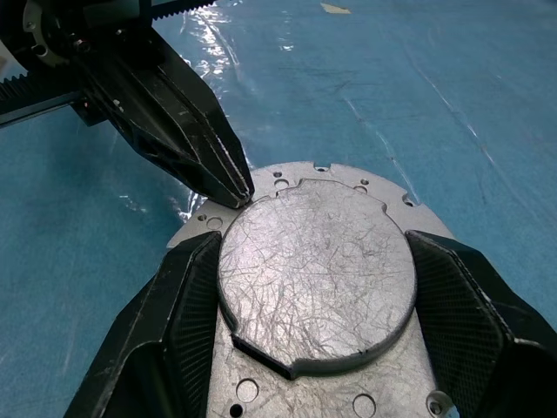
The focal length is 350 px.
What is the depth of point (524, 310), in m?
0.063
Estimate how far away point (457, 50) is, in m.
0.266
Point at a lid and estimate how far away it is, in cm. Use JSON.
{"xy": [318, 279], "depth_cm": 8.8}
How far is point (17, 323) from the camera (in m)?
0.119
